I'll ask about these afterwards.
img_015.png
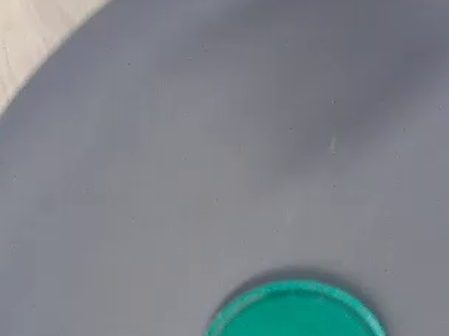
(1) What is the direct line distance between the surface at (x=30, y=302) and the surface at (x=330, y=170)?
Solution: roughly 0.173 m
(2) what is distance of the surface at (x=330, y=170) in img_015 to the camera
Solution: 0.182 m.
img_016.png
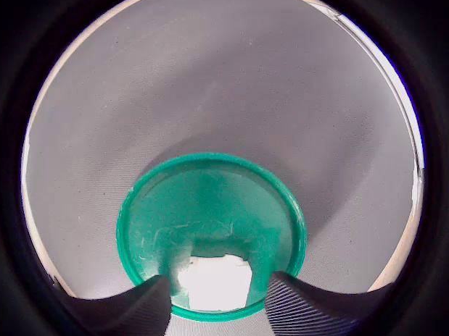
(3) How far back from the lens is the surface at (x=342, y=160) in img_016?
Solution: 0.089 m or so.
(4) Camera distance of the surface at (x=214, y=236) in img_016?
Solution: It's about 0.081 m away.
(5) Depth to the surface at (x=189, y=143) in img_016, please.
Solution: Maybe 0.084 m.
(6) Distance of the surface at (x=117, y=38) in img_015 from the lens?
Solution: I'd estimate 0.209 m.
